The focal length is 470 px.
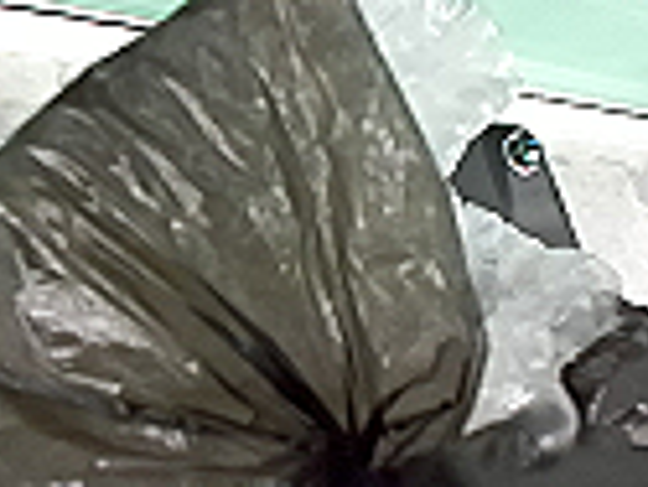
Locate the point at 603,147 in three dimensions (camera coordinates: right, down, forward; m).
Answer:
(0.623, -0.215, 1.100)

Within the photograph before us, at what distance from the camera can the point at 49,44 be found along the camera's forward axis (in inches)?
25.58

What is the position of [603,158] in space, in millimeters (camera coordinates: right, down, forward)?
(619, -190, 1092)

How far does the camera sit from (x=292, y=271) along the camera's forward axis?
0.429 ft

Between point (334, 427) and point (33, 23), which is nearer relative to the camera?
point (334, 427)

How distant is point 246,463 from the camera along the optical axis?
126 millimetres

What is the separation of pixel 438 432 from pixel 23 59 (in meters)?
0.745

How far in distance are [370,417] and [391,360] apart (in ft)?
0.055

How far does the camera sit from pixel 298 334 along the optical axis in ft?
0.420

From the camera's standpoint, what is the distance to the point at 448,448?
12.8cm

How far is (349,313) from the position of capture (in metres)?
0.131

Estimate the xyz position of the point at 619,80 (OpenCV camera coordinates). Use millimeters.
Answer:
(627, -349, 1051)

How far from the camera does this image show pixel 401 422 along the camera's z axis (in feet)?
0.420

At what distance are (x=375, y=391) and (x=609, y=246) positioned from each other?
1.080 meters

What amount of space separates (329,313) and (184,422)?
5.0 cm

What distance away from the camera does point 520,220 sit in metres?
0.596

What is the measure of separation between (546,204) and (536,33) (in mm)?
446

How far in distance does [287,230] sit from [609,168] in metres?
1.164

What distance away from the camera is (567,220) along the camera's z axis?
2.060 ft
